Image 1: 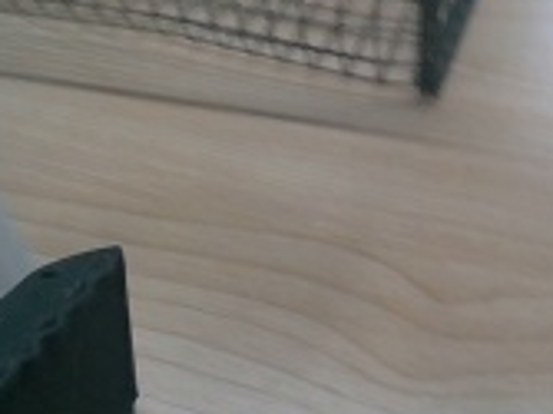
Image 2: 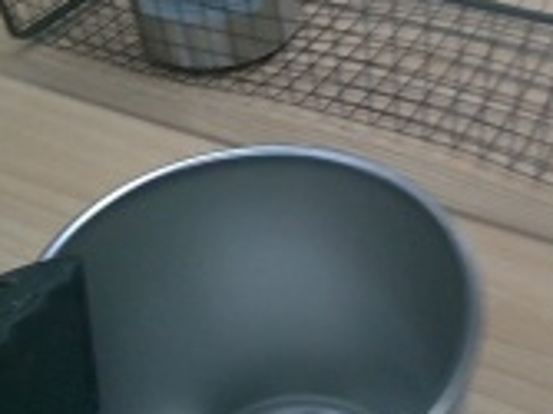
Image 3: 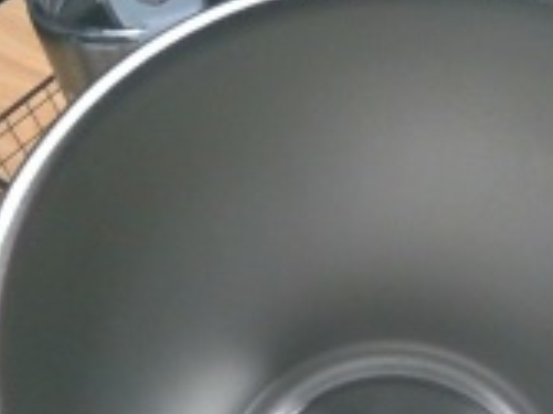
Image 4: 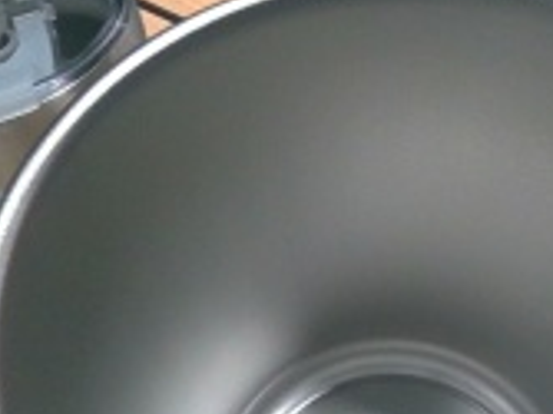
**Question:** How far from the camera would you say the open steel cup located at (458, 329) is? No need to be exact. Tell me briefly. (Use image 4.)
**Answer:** Looks like 106 millimetres.

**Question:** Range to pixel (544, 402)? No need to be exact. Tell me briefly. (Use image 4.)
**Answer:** Approximately 100 millimetres.

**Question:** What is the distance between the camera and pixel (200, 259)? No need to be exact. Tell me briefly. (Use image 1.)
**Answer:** 217 millimetres, roughly.

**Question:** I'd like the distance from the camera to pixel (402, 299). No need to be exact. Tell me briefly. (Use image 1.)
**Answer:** That's 197 millimetres.

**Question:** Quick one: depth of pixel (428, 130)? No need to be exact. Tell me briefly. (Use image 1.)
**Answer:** Its depth is about 242 millimetres.

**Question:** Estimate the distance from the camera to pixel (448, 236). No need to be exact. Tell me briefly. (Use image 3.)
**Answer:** Close to 99 millimetres.

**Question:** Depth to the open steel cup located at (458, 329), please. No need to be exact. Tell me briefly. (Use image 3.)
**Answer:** 106 millimetres from the camera.

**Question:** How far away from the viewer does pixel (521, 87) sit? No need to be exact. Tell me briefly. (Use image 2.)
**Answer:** The camera is 342 millimetres from pixel (521, 87).

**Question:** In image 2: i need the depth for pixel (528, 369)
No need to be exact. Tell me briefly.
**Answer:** The camera is 229 millimetres from pixel (528, 369).

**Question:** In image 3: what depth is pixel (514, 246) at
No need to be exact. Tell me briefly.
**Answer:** 96 millimetres or so.

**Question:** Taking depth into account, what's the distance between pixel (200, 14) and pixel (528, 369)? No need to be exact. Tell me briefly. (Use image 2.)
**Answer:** Approximately 226 millimetres.

